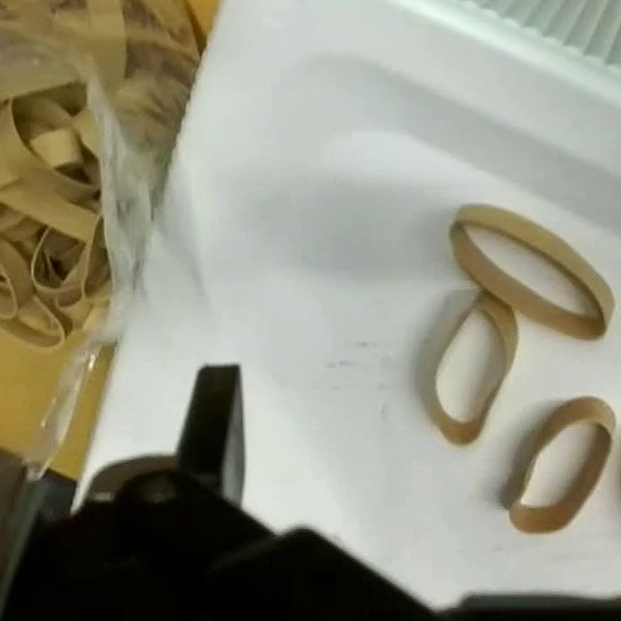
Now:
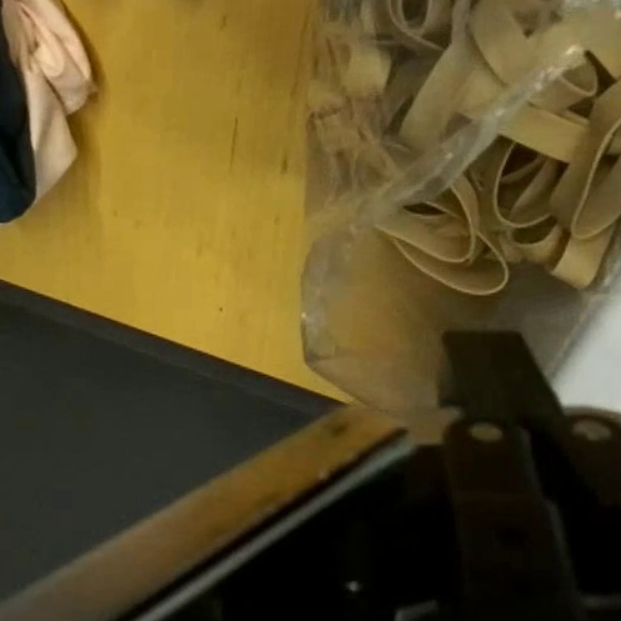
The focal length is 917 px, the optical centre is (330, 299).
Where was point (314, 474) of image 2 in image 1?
on the gripper
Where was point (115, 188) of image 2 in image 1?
out of view
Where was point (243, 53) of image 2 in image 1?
out of view
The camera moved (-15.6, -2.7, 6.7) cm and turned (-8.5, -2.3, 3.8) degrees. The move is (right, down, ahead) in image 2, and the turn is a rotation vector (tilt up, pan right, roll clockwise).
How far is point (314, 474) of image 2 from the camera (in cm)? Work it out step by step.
Match in image 1: it moves with the camera, so can't triangulate
Estimated depth ≈ 11.0 cm
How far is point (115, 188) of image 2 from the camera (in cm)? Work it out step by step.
Match in image 1: out of view, so can't triangulate
Estimated depth ≈ 55.7 cm
